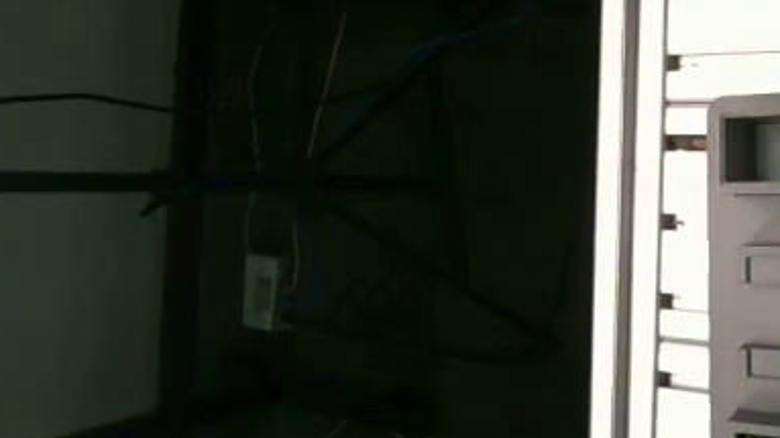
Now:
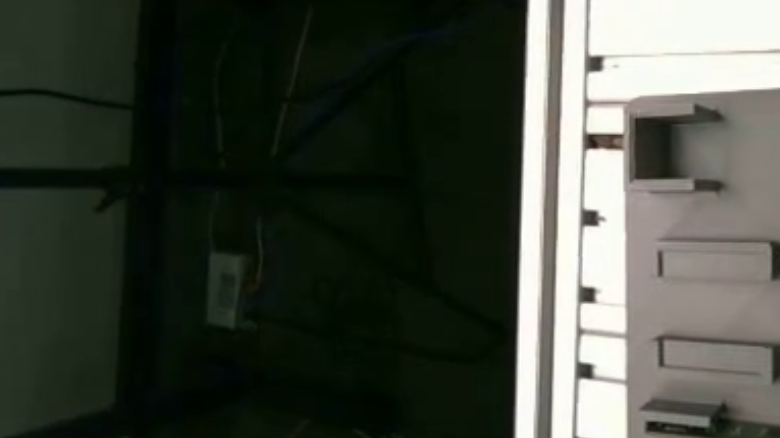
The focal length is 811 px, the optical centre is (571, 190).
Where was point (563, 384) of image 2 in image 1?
[640, 393]
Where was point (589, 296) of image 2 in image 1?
[668, 302]
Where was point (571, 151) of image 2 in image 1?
[648, 153]
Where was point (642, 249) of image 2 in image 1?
[728, 254]
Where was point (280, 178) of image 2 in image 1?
[315, 180]
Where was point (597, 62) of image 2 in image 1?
[675, 60]
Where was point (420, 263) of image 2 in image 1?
[457, 266]
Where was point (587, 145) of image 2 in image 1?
[665, 147]
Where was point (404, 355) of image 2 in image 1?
[441, 358]
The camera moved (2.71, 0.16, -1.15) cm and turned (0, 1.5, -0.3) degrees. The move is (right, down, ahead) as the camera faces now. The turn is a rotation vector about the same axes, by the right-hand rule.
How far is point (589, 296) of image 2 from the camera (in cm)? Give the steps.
Match in image 1: (668, 302)
Lens distortion: small
With the camera's turn undone = (668, 302) rotated by (0, -1.5, 0.3) degrees = (646, 302)
Parallax in x = 646 − 589 = 57 px
Pixels from centre = 646 − 571 = 75 px
Depth = (focal length × move right − pixels from centre × move ahead) / parallax = (811 × 2.71 − 75 × (-1.15)) / 57 = (2197.81 − (-86.25)) / 57 = 2284.06 / 57 = 40.1 cm
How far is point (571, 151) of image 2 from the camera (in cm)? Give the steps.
Match in image 1: (648, 153)
Lens distortion: small
With the camera's turn undone = (648, 153) rotated by (0, -1.5, 0.3) degrees = (627, 153)
Parallax in x = 627 − 571 = 56 px
Pixels from centre = 627 − 571 = 56 px
Depth = (focal length × move right − pixels from centre × move ahead) / parallax = (811 × 2.71 − 56 × (-1.15)) / 56 = (2197.81 − (-64.4)) / 56 = 2262.21 / 56 = 40.4 cm
